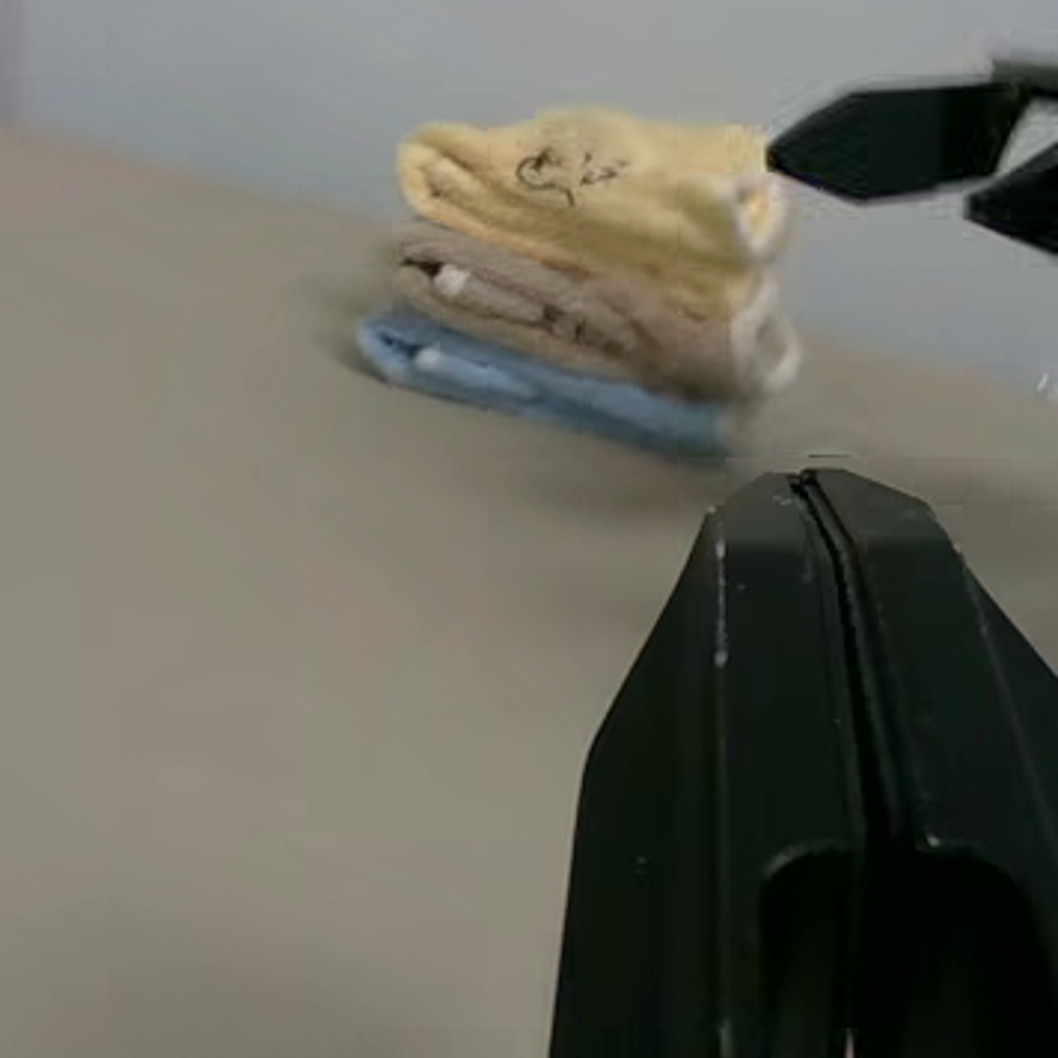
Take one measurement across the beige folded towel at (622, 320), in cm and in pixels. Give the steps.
Actual size ≈ 17.8 cm
Edge pixels: (397, 283), (796, 349)
Size in the image = √((796 - 397)² + (349 - 283)²) = 404 px
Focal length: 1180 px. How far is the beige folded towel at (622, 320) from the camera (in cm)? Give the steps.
Distance = focal length · actual size / size in the image = 1180 · 17.8 / 404 = 52.0 cm
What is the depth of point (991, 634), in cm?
7.1
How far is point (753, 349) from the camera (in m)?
0.499
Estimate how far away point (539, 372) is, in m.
0.466
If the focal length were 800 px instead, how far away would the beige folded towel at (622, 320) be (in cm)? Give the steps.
Distance = focal length · actual size / size in the image = 800 · 17.8 / 404 = 35.2 cm
